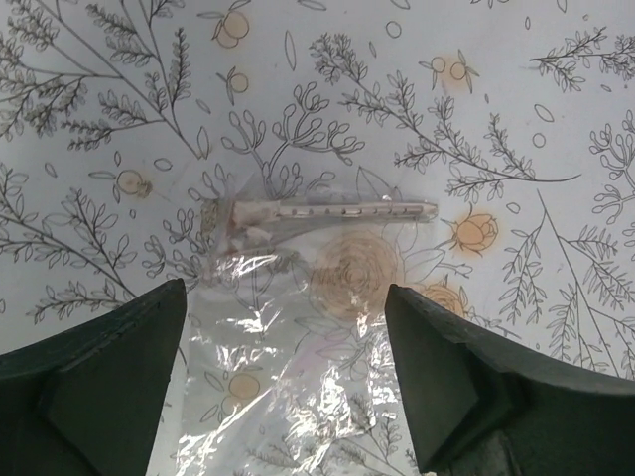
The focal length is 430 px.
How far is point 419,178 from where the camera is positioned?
0.18 metres

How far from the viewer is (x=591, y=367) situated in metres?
0.21

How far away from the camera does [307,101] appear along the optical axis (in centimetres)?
16.5

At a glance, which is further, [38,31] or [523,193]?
[523,193]

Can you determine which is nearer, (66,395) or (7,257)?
(66,395)

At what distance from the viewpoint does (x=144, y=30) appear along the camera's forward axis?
0.486 feet

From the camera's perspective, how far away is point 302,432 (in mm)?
185

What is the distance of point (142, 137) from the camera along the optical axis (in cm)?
15.3

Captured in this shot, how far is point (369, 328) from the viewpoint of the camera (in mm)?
185

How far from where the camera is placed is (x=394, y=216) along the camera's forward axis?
18.0 cm

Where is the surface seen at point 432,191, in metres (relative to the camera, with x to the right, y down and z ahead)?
(0.048, -0.019, 0.182)

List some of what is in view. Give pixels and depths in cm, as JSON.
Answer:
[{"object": "thin pale stick", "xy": [322, 210], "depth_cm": 17.2}]

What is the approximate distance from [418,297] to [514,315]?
0.09 meters

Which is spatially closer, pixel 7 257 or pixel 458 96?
pixel 7 257

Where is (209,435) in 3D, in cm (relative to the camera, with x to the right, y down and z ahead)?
(-4.5, 8.3, 17.5)

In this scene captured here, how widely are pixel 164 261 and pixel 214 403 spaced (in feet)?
0.21

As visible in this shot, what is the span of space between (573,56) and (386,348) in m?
0.15

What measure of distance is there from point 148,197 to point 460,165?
0.417ft
